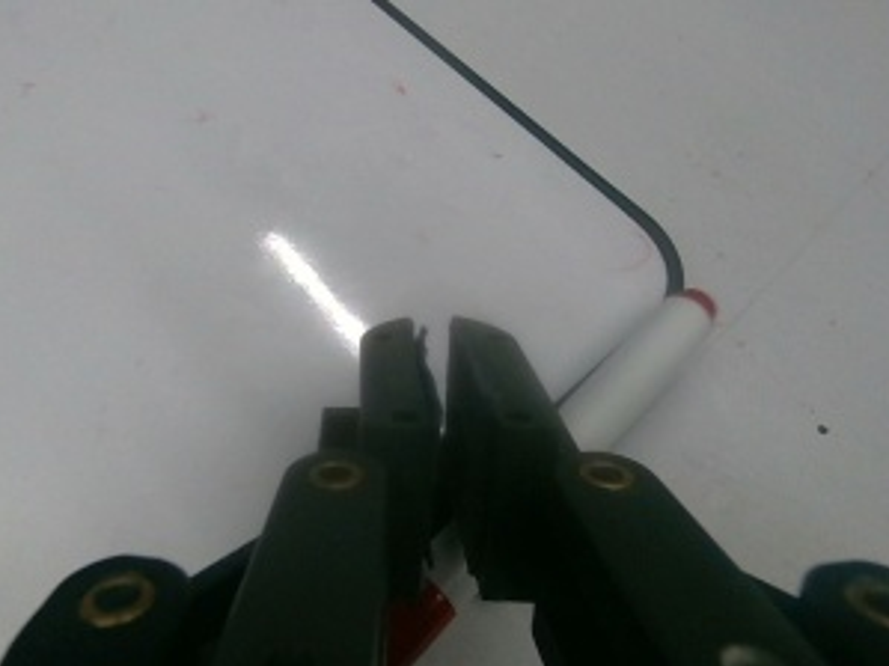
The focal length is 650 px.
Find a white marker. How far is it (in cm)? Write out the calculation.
Position in the image: (611, 399)
Opposite edges: (619, 347), (661, 389)
Size in the image = √((661 - 619)² + (389 - 347)²) = 59 px
True size ≈ 1.2 cm
Distance = focal length × true size / size in the image = 650 × 1.2 / 59 = 13.2 cm
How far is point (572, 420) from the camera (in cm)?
12.1
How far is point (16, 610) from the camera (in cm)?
9.5
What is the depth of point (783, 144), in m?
0.166
